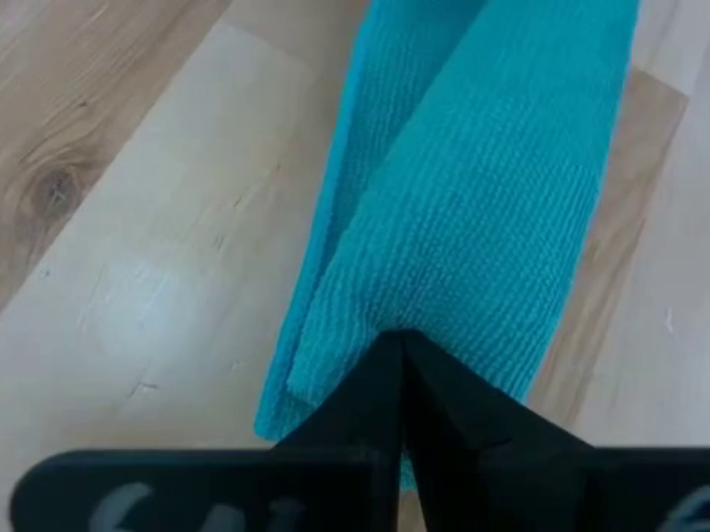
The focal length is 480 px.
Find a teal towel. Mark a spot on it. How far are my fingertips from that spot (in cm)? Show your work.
Where the fingertips would meet: at (396, 354), depth ≈ 11.0 cm
Teal towel: at (460, 191), depth ≈ 10.3 cm
Ahead = object depth − fingertip depth = 10.3 − 11.0 = -0.7 cm
Right of the fingertips ≈ 1.3 cm
Down from the fingertips ≈ -3.6 cm
Distance = √(ahead² + right² + down²) = √((-0.7)² + 1.3² + (-3.6)²) = 3.9 cm
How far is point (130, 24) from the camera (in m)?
0.121
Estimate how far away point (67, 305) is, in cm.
10.7
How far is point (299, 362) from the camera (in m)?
0.098
